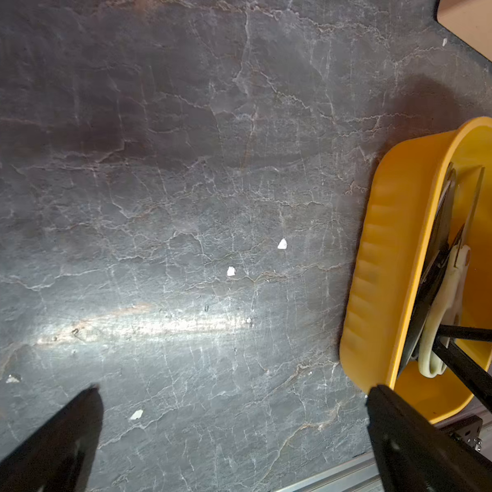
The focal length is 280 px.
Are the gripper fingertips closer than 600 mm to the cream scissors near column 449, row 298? Yes
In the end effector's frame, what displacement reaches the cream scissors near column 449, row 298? 202 mm to the right; 72 mm down; 147 mm forward
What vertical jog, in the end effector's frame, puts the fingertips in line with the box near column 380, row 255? 23 mm down
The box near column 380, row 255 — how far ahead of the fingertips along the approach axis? 138 mm
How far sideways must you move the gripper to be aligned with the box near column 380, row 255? 121 mm to the right
